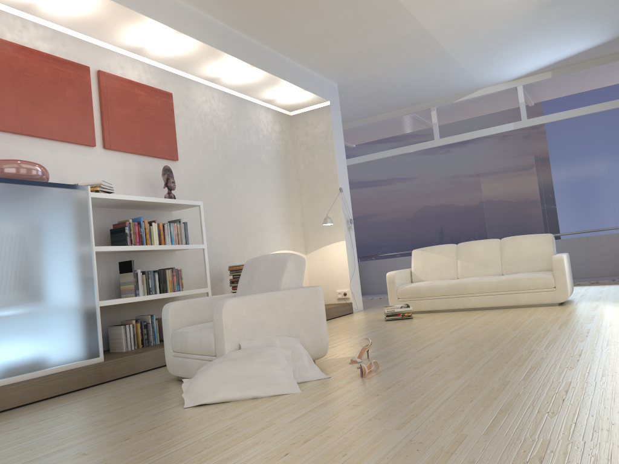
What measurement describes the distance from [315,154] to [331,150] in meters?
0.29

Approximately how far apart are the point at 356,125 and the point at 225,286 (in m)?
5.40

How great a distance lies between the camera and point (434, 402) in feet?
8.52

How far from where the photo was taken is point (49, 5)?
467 centimetres

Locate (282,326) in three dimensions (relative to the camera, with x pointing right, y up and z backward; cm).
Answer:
(-18, -64, -364)

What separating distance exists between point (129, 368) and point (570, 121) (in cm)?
789

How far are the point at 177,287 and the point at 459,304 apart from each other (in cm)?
341

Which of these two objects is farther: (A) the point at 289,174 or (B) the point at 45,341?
(A) the point at 289,174

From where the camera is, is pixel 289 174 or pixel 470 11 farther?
pixel 289 174

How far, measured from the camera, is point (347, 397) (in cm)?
287

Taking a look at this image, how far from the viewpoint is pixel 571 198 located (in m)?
8.84

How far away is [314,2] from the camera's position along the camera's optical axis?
5825 millimetres

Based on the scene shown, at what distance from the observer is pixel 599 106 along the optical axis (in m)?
8.62

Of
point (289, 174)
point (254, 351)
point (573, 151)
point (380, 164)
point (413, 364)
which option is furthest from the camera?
point (380, 164)

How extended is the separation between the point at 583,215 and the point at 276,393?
742 cm

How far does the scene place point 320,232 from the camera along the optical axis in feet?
27.1

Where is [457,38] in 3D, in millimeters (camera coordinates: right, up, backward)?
(1985, 2602, -7201)

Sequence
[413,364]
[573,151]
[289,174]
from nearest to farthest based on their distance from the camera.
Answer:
[413,364], [289,174], [573,151]

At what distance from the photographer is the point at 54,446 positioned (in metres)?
2.53

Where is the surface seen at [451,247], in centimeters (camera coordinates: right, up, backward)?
(194, -21, -734)

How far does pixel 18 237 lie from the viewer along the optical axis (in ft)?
12.2

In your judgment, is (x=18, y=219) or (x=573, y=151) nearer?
(x=18, y=219)

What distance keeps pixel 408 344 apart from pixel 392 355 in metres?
0.48
